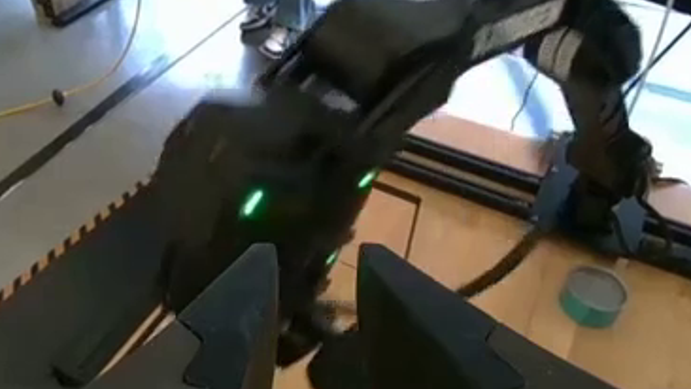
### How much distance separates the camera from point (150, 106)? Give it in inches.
Somewhere near 95.5 inches.

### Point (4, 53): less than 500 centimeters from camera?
Yes

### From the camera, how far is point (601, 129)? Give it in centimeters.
Roughly 64.6 centimeters from the viewpoint.

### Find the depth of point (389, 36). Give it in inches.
12.7 inches.

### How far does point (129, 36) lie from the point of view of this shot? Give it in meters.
2.817 meters, roughly.

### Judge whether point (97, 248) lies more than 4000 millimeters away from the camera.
No

